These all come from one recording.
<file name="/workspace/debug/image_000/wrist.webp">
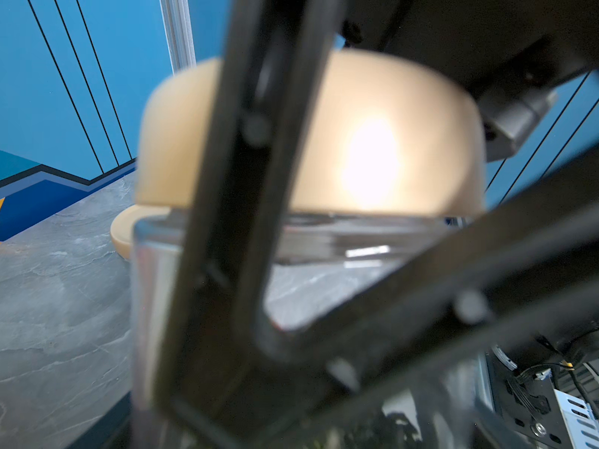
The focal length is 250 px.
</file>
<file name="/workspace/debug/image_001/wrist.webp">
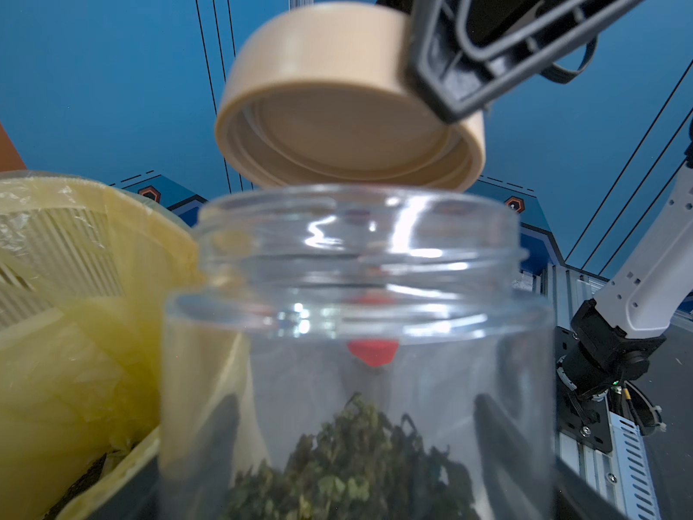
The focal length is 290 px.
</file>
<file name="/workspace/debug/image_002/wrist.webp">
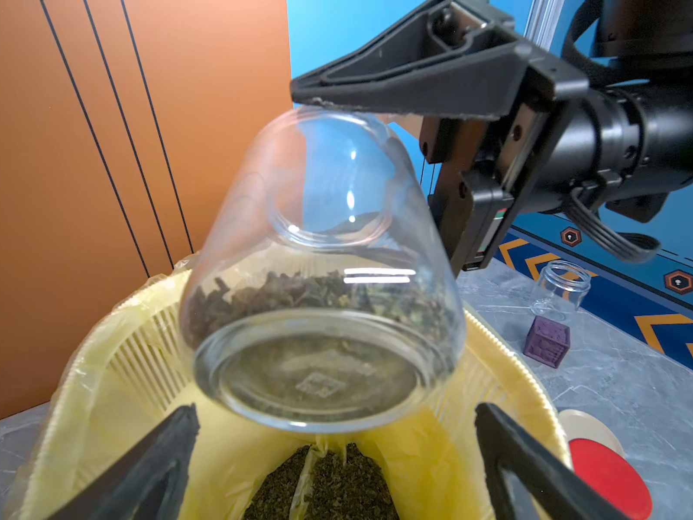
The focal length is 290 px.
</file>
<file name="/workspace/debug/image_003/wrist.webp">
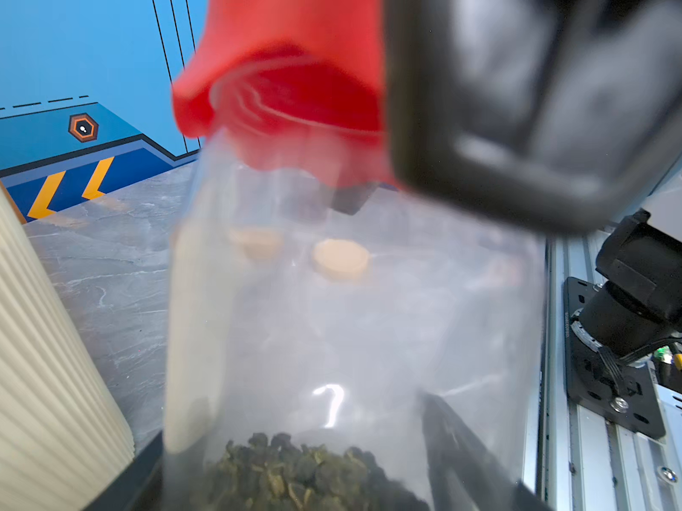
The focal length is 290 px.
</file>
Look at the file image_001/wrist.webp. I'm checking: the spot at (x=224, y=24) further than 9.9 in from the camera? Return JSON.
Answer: {"result": true}
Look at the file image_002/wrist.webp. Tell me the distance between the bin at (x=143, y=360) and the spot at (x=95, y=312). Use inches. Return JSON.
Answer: {"result_in": 14}
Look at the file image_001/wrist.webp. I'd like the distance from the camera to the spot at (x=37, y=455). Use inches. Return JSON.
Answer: {"result_in": 10}
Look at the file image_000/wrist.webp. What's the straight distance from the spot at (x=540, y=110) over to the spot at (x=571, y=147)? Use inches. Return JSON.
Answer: {"result_in": 22}
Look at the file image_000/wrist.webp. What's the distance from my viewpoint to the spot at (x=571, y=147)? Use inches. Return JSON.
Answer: {"result_in": 17}
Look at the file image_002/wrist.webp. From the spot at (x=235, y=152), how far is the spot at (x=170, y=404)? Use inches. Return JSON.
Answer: {"result_in": 14}
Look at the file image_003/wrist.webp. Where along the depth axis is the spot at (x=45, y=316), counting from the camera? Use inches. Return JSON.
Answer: {"result_in": 5}
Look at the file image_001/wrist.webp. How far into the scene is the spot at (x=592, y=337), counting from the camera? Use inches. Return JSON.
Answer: {"result_in": 15}
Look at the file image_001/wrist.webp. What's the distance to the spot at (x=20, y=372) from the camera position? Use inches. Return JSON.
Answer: {"result_in": 9}
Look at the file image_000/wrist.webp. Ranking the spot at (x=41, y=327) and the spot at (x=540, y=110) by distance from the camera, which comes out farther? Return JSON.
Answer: {"result": "spot at (x=41, y=327)"}
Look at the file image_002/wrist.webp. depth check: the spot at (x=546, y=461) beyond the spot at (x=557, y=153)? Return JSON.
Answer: {"result": false}
